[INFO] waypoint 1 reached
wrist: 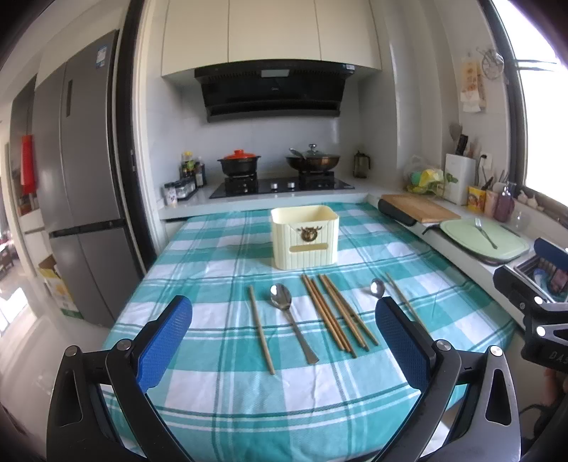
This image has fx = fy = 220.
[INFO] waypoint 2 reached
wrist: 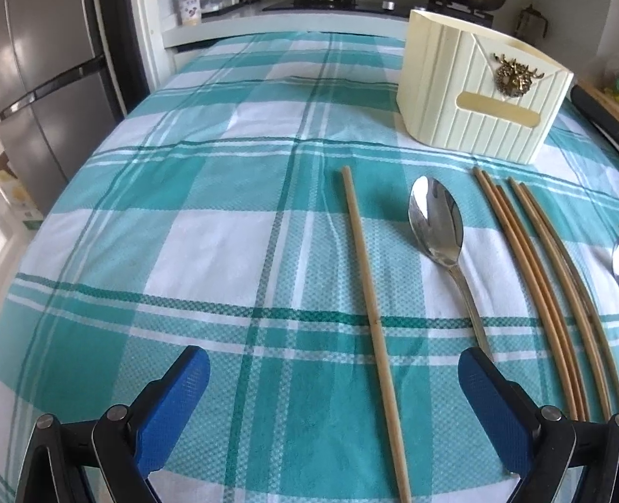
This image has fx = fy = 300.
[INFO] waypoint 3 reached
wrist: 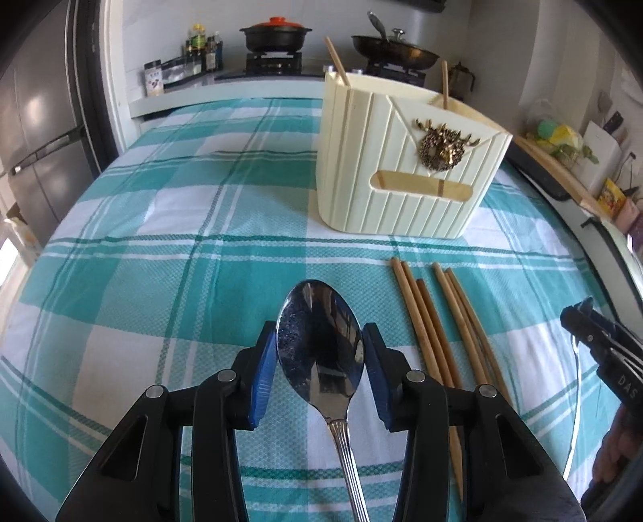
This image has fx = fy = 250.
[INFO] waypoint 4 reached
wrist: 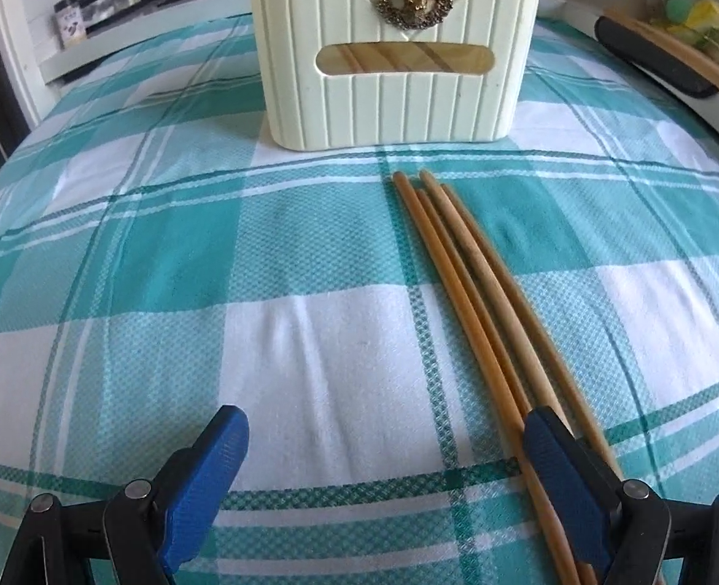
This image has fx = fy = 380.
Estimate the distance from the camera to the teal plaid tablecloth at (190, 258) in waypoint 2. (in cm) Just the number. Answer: 18.7
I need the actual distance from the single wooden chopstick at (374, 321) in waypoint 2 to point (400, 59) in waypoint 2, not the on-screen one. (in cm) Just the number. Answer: 50.5
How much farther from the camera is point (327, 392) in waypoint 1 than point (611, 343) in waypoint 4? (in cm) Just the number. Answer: 10.9
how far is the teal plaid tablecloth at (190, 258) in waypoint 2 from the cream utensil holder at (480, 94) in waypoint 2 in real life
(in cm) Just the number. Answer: 27.3
